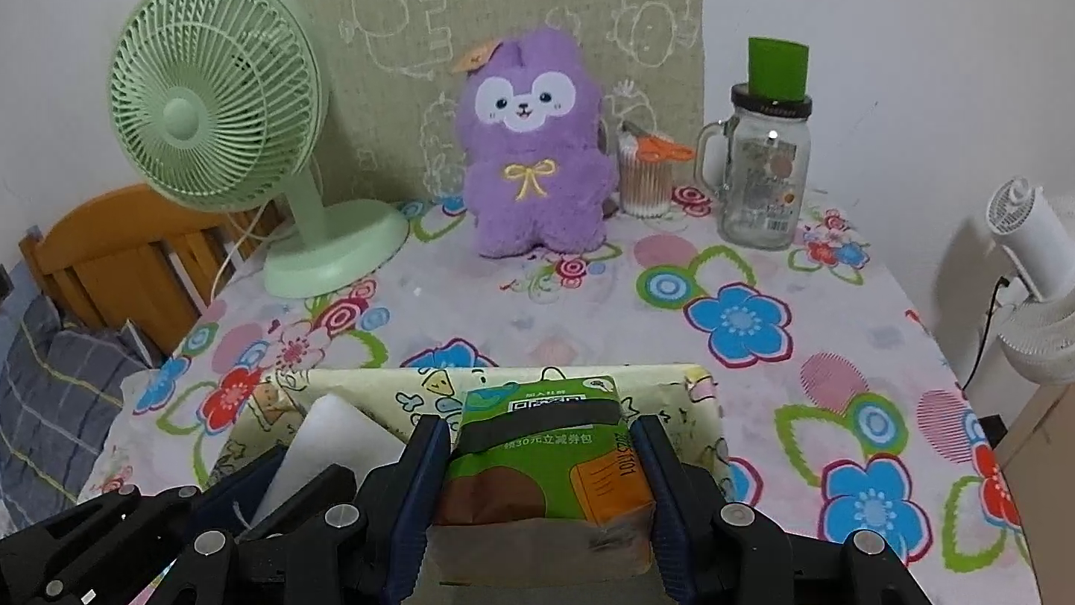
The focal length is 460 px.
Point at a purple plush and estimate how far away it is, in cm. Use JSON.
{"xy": [540, 181], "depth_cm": 37.6}
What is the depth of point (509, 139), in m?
0.37
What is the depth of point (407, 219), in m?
0.50
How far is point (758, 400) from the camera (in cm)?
26.3
